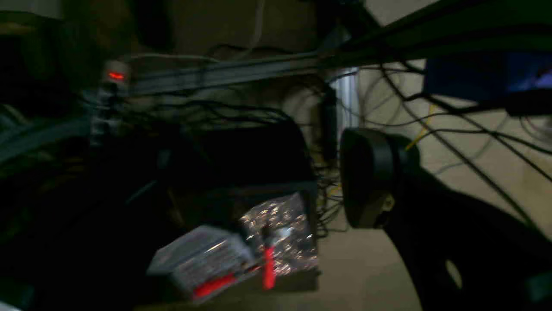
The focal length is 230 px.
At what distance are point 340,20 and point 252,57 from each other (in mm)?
269

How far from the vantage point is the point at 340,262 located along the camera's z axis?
100.6cm

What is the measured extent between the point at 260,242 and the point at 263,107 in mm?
527

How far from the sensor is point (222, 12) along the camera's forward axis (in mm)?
666

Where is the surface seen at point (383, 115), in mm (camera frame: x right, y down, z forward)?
(372, -151, 846)

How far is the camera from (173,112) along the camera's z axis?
81.4cm

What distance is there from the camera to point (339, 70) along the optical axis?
2.454ft

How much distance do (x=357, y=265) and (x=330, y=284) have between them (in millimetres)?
153

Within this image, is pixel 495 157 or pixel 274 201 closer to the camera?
pixel 274 201

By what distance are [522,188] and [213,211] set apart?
1.25 meters

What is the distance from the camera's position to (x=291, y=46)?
70.0 cm

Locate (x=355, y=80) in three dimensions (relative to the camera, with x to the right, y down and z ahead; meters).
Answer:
(0.249, -0.257, 0.780)

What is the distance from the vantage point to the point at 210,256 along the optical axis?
0.39 m

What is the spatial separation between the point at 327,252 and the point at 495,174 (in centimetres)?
75.5

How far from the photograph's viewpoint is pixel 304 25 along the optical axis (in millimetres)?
680

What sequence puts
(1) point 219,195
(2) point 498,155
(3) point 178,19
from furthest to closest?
(2) point 498,155 > (3) point 178,19 > (1) point 219,195

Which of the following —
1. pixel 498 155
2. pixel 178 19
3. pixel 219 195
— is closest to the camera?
pixel 219 195

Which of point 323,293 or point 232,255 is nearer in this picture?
point 232,255

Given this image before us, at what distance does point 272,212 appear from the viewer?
38.7 cm

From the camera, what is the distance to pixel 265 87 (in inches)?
31.47

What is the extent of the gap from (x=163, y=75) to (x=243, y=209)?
0.53 metres

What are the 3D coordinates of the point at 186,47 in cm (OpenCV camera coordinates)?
(-27.8, -32.8, 69.3)

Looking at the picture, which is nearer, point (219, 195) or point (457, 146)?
point (219, 195)
